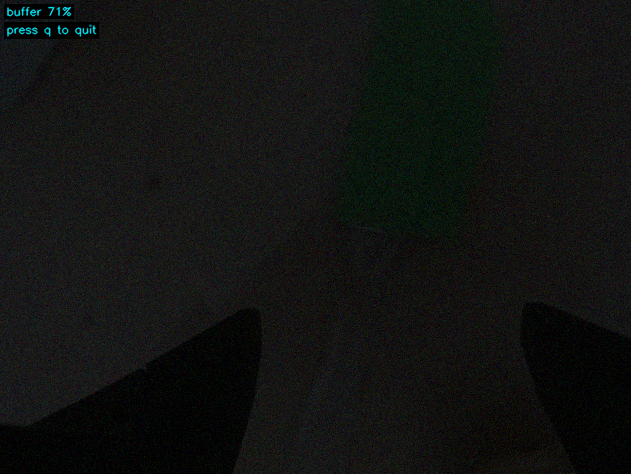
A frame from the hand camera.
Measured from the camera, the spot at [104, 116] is 13.7cm away.
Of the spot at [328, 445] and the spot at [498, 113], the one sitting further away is the spot at [328, 445].
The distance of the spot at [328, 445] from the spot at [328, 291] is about 5.0cm.
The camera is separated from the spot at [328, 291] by 13.4cm.
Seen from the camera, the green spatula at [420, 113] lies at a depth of 11.6cm.
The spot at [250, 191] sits 13.2cm from the camera.
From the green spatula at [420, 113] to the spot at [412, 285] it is 4.6cm.
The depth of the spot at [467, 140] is 11.5cm.
